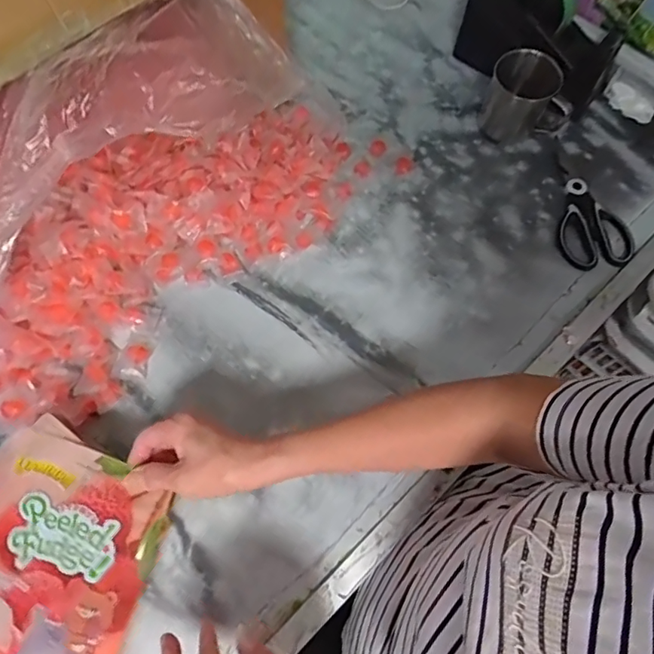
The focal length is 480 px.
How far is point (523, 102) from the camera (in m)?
0.576
